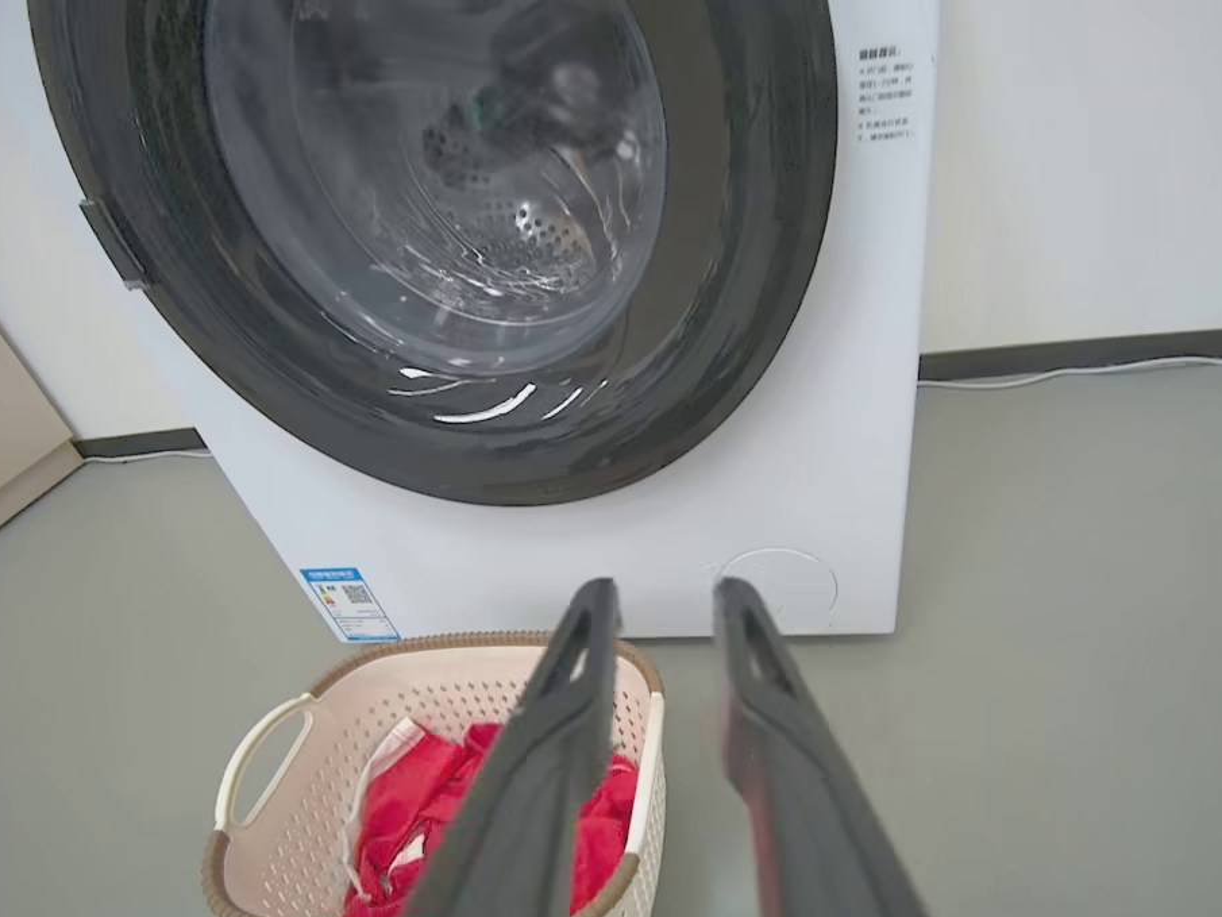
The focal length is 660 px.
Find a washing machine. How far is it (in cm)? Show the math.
Position in the image: (515, 231)
Edges: (143, 320), (918, 320)
Apparent size = 918 - 143 = 775 px
Actual size: about 60.1 cm
Depth = focal length * actual size / apparent size = 660 * 60.1 / 775 = 51.2 cm
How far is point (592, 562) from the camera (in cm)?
63.9
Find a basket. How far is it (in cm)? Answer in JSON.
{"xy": [443, 679], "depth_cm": 58.4}
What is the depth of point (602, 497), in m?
0.59
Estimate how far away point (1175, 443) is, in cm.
77.7
